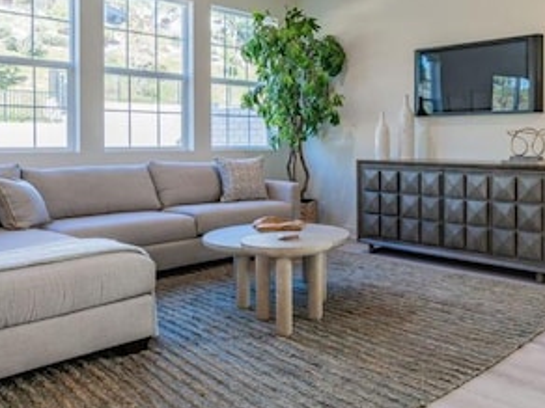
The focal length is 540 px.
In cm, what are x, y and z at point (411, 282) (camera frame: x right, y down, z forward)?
(101, 56, 378)

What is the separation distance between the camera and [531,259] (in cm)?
364

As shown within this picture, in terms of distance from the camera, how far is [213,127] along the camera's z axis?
223 inches

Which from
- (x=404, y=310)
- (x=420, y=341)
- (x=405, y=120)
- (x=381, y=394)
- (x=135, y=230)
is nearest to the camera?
(x=381, y=394)

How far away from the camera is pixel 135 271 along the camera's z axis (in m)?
2.78

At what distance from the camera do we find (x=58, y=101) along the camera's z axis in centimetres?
474

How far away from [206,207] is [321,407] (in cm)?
264

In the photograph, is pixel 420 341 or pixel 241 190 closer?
pixel 420 341

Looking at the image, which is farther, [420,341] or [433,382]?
[420,341]

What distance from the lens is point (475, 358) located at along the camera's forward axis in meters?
2.49

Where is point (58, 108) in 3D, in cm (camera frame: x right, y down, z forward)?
(-170, -81, 475)

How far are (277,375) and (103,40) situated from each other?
351cm

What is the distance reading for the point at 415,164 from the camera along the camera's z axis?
433 cm

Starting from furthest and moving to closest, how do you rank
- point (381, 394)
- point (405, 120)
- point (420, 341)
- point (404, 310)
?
point (405, 120) → point (404, 310) → point (420, 341) → point (381, 394)

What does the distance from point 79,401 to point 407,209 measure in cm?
289

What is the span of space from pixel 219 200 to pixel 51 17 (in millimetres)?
1999

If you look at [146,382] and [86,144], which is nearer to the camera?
[146,382]

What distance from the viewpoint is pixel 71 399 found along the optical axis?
2400mm

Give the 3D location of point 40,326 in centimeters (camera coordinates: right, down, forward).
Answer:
(-94, 50, 253)

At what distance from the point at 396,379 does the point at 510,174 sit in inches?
80.1

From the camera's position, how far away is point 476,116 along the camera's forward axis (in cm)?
441

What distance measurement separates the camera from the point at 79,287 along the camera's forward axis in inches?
103

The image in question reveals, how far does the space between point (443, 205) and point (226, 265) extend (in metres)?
1.80
